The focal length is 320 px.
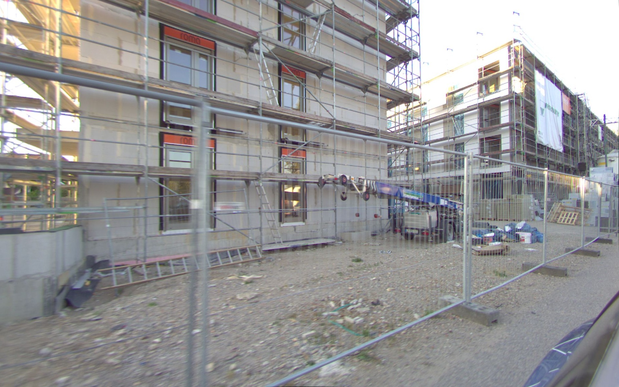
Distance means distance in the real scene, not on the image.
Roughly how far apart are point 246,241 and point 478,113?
2539 centimetres

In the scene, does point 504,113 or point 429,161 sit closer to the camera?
point 504,113

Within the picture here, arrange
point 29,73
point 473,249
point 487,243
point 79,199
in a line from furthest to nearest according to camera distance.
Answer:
point 487,243, point 473,249, point 79,199, point 29,73

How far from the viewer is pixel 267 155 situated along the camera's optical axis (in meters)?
10.8

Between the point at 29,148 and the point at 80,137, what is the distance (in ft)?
7.99

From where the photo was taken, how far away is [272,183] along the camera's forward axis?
36.0 feet

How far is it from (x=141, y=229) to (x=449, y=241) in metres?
8.83

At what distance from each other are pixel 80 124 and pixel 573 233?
17064 mm

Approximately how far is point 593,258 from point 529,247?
1.50m

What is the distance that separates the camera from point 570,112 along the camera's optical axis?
3658 centimetres

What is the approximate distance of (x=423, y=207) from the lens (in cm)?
1157

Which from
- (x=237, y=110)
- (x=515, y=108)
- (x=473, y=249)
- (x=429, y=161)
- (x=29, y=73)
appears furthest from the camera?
(x=429, y=161)

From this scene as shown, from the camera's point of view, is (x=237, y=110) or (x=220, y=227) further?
(x=220, y=227)

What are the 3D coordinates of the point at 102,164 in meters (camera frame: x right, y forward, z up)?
(-4.31, 6.78, 0.51)

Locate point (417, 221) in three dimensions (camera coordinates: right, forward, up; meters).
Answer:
(3.94, 11.18, -1.06)

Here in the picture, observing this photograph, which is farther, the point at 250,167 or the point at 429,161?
the point at 429,161

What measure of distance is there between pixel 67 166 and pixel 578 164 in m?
45.7

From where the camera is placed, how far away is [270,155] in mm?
10939

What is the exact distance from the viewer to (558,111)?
98.7 feet

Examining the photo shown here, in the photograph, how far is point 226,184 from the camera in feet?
32.4

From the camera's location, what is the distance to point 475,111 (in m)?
27.8

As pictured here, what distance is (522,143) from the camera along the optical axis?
27.6 meters

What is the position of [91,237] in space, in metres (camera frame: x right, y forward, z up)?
(-5.09, 7.61, -1.10)
